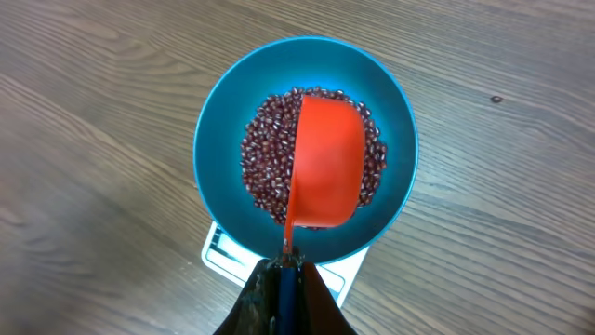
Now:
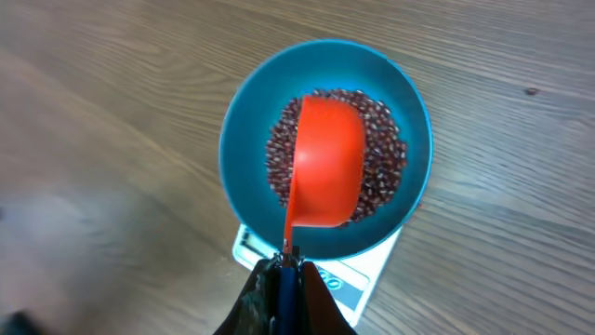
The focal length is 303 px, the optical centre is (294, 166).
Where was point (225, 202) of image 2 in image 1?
[192, 203]
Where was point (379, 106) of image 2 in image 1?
[360, 107]
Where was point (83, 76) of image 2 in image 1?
[19, 58]
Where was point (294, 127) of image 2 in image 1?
[272, 125]
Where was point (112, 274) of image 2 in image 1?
[56, 284]
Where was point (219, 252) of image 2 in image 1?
[185, 257]
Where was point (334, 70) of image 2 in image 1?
[315, 68]
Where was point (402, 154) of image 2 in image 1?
[382, 156]
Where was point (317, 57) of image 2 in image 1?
[300, 53]
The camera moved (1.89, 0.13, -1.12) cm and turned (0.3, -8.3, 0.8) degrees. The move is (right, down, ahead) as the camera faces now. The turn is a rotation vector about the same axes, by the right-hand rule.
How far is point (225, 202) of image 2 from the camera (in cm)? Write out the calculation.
Match in image 1: (192, 203)
Lens distortion: small
Corrected for the turn = (192, 203) rotated by (-0.3, 8.3, -0.8) degrees = (239, 204)
Parallax in x = 239 - 225 = 14 px
Pixels from centre = 239 - 294 = -55 px
Depth = (focal length * move right - pixels from centre * move ahead) / parallax = (303 * 1.89 - (-55) * (-1.12)) / 14 = (572.67 - 61.6) / 14 = 511.07 / 14 = 36.5 cm
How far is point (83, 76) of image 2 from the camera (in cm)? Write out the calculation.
Match in image 1: (19, 58)
Lens distortion: small
Corrected for the turn = (19, 58) rotated by (-0.3, 8.3, -0.8) degrees = (89, 74)
Parallax in x = 89 - 83 = 6 px, too small to triangulate
Depth: about 49.2 cm
